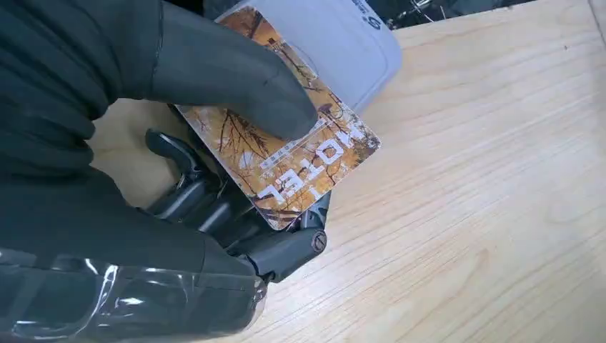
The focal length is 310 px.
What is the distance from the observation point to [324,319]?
0.557 ft

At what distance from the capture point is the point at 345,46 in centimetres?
17.4

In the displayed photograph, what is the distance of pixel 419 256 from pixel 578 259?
15.6 cm

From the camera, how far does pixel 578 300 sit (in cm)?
24.0

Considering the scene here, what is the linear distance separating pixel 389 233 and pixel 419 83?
105 millimetres

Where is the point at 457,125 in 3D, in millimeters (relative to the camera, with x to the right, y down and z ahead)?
(109, -35, 218)

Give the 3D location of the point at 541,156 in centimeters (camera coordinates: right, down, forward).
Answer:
(19.0, -1.4, 24.4)

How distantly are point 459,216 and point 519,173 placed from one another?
0.070m

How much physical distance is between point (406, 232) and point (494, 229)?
7.5 centimetres

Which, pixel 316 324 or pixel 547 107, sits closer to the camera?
pixel 316 324

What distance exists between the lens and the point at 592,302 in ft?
0.804

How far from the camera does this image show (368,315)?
0.178m

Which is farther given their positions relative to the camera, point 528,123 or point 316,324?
point 528,123

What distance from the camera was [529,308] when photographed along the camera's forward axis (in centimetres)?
22.1

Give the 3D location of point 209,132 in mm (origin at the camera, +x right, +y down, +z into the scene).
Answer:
(-38, -17, 125)

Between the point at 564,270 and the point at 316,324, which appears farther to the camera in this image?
the point at 564,270

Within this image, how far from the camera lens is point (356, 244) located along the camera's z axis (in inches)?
7.15

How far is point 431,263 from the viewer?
19.7 centimetres

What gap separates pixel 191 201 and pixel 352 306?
10.7cm

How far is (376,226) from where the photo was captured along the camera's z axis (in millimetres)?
187

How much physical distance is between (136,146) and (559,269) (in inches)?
12.10
